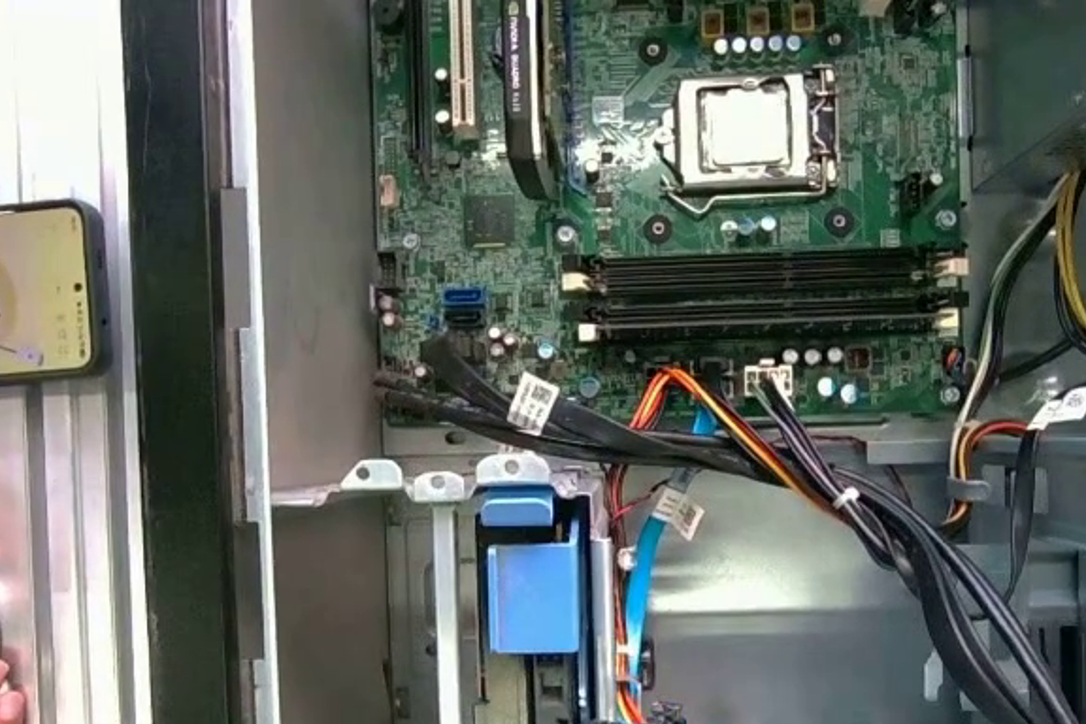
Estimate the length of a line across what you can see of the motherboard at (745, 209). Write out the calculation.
Physical size ≈ 24.4 cm
Opposite edges: (378, 209), (960, 209)
Apparent size = 960 - 378 = 582 px
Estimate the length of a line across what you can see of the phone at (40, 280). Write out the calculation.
Physical size ≈ 7.8 cm
Opposite edges: (38, 203), (43, 378)
Apparent size = √((43 - 38)² + (378 - 203)²) = 175 px
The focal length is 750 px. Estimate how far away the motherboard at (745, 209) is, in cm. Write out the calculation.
Distance from the camera = focal length · physical size / apparent size = 750 · 24.4 / 582 = 31.4 cm
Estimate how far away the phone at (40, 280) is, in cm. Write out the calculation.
Distance from the camera = focal length · physical size / apparent size = 750 · 7.8 / 175 = 33.4 cm
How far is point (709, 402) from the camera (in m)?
0.269
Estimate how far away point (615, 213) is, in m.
0.312
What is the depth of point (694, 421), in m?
0.277
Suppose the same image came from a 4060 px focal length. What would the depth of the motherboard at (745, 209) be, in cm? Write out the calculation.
Distance from the camera = focal length · physical size / apparent size = 4060 · 24.4 / 582 = 170.2 cm
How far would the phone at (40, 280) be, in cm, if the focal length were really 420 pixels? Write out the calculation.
Distance from the camera = focal length · physical size / apparent size = 420 · 7.8 / 175 = 18.7 cm
